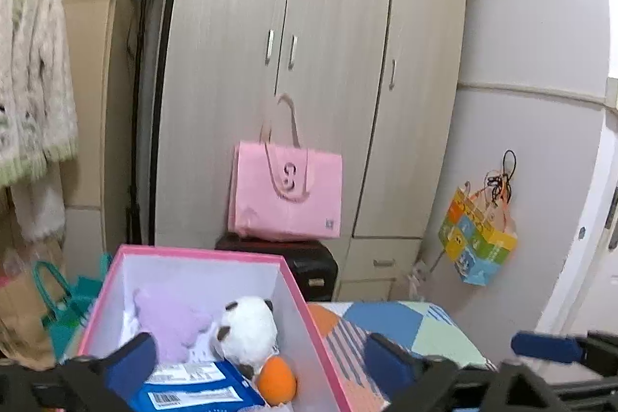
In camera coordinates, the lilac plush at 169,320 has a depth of 17 in.
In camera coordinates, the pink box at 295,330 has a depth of 15 in.
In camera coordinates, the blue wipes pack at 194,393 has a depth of 13 in.
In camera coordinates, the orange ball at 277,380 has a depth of 13 in.
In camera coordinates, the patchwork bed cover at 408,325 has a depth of 22 in.
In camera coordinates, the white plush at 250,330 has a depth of 16 in.
